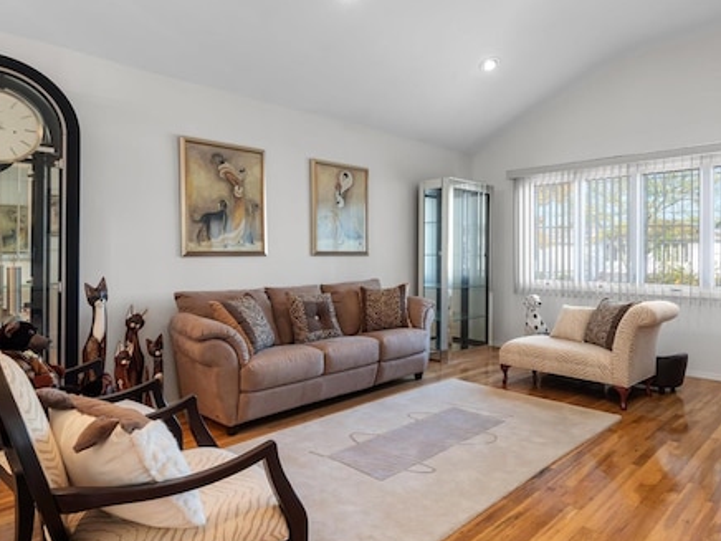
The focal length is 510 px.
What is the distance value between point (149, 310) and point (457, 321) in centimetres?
333

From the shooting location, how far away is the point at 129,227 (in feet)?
13.0

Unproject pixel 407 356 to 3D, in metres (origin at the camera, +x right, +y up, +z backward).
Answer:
(0.45, -0.78, -4.66)

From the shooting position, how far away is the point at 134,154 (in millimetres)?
3960

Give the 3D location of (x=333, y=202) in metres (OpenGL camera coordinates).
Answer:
(-0.25, 0.69, -5.19)

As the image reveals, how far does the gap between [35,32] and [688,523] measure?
4.56m

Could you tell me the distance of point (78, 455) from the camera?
1436 mm

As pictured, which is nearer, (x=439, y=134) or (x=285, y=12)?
(x=285, y=12)

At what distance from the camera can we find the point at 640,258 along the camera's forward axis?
499 centimetres

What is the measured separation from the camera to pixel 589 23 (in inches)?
169

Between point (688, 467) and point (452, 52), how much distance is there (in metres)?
3.66

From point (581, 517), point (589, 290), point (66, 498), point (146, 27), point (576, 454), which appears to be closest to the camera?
point (66, 498)

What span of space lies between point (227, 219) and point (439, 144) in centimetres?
293

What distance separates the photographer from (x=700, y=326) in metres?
4.60

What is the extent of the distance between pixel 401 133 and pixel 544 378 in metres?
3.07

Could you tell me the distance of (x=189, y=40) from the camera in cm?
376

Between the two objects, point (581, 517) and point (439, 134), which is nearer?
point (581, 517)

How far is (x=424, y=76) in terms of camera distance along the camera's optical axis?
4.74 meters

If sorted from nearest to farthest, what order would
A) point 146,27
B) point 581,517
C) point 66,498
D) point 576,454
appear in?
point 66,498, point 581,517, point 576,454, point 146,27

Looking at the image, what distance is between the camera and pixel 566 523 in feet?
7.40

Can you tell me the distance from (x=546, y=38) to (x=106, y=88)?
3.65 metres

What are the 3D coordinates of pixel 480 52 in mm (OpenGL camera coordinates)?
(1105, 2002, -4494)

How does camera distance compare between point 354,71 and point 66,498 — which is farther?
point 354,71
